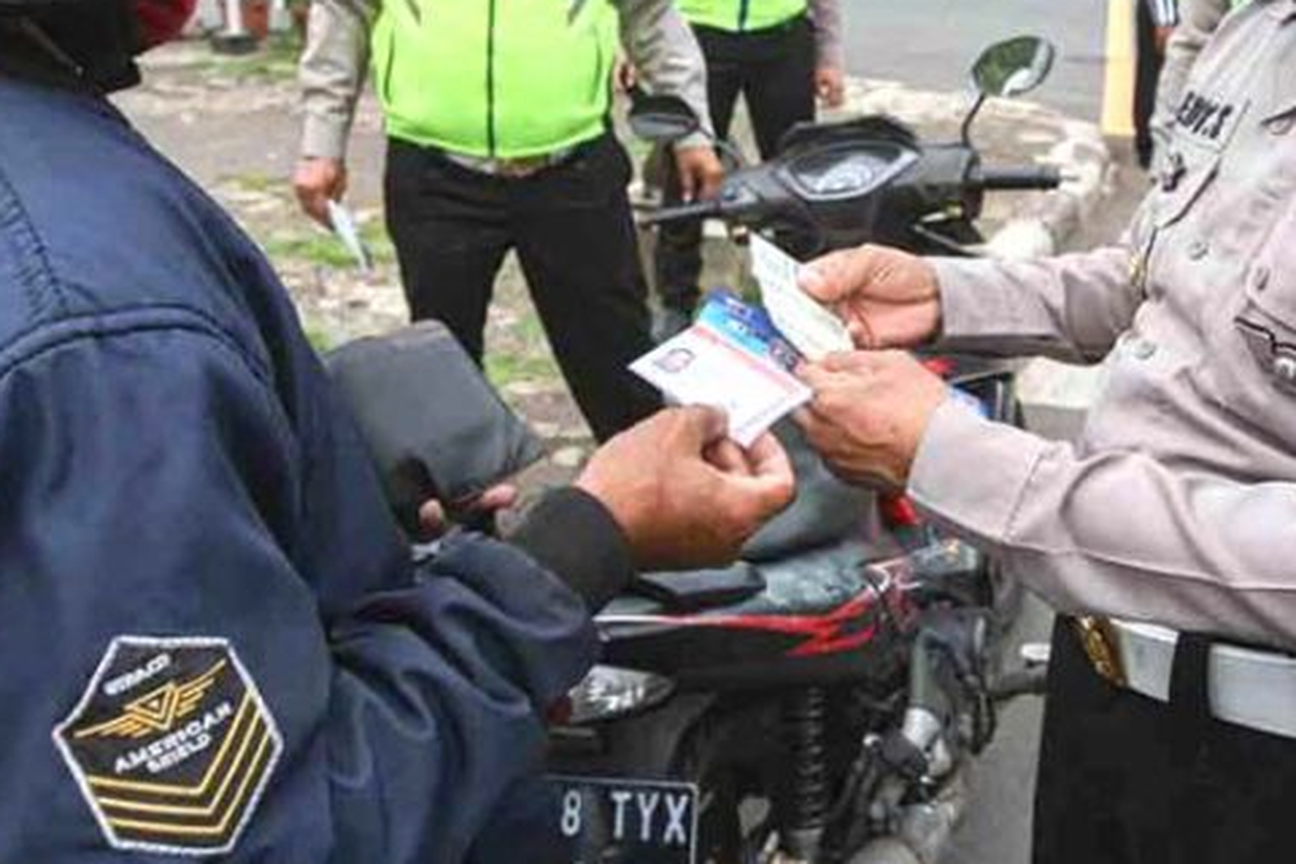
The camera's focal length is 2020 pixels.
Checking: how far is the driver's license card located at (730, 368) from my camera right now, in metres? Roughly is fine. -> 1.4 m
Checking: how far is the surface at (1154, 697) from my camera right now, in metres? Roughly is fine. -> 1.4 m
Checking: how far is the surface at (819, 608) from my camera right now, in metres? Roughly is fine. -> 1.7 m
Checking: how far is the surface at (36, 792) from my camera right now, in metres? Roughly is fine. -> 0.9 m
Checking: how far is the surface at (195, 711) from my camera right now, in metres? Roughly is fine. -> 0.9 m
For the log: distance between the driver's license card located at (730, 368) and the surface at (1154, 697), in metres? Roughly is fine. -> 0.4 m
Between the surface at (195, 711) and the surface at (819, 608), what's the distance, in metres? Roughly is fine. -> 0.8 m
